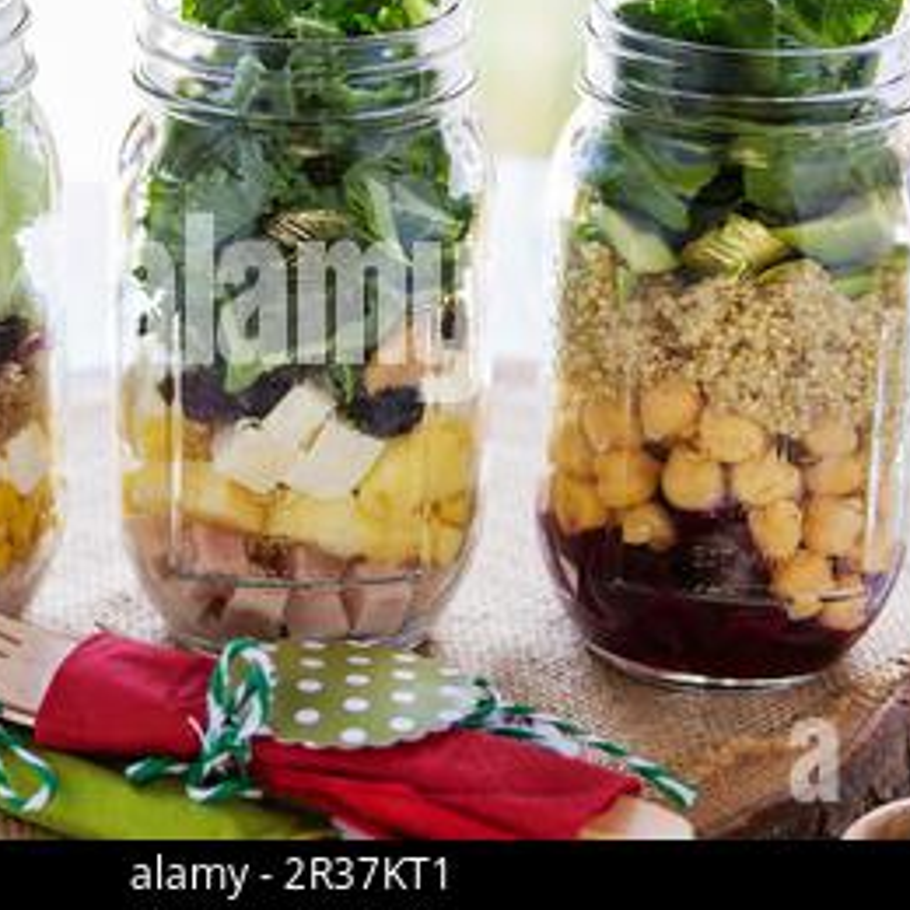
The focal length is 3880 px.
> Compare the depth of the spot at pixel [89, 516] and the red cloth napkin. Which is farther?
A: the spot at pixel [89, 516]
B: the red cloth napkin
A: the spot at pixel [89, 516]
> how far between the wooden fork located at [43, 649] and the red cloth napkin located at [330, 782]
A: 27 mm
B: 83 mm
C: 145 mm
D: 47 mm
B: 83 mm
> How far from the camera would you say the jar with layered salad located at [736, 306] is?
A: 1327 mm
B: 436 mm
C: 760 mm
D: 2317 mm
C: 760 mm
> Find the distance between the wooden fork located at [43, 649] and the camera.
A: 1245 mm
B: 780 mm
B: 780 mm
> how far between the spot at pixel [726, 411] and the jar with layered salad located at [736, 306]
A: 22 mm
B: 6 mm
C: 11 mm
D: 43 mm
A: 22 mm
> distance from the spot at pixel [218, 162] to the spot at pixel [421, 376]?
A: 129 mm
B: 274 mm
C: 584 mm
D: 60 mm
D: 60 mm
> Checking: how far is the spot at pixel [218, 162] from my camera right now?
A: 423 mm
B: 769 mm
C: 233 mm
B: 769 mm
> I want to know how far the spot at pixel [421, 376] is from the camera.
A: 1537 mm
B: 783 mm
B: 783 mm
